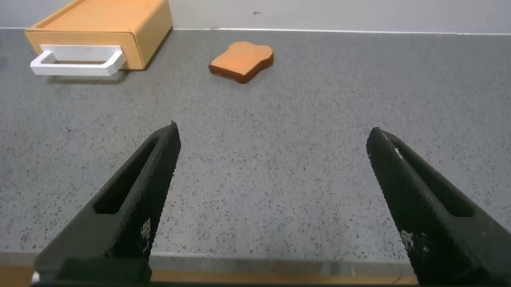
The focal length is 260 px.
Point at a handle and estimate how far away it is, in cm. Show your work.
Pixel: (81, 53)
Edge pixels: (33, 60), (124, 60)
Apparent span = 124 - 33 = 91 px
Physical span ~ 15.3 cm
Depth = focal length * physical span / apparent span = 260 * 15.3 / 91 = 43.7 cm
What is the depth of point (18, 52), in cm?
56.2
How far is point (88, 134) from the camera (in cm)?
37.6
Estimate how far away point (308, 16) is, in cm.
61.6
